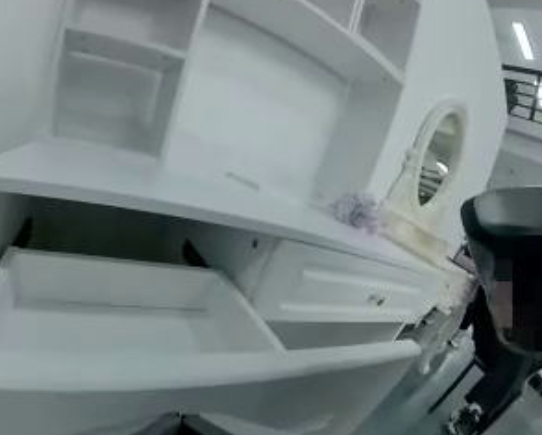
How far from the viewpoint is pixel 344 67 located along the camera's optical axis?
1.029m

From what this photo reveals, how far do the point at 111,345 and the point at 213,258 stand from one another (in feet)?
0.869

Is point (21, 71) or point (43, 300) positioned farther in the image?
point (21, 71)

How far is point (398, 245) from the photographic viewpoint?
129.5cm

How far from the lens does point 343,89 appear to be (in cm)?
115.0

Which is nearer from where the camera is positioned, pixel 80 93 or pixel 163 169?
pixel 163 169

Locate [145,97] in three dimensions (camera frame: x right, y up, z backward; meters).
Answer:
(-0.337, 0.364, -0.748)

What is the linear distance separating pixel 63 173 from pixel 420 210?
1788 mm

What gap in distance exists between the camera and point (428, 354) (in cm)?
185.0

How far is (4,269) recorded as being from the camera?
0.725 feet

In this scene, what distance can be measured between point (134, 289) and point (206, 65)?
734 millimetres

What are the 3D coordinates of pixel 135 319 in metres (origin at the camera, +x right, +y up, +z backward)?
(-0.195, -0.148, -0.359)

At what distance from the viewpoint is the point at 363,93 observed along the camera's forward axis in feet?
3.604

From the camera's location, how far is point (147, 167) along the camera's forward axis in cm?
49.0

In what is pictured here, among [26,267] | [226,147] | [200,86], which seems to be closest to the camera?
[26,267]

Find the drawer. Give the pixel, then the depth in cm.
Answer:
[117,323], 33.2 cm

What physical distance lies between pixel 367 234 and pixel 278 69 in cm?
60.9

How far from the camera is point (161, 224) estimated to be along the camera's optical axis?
69.5cm
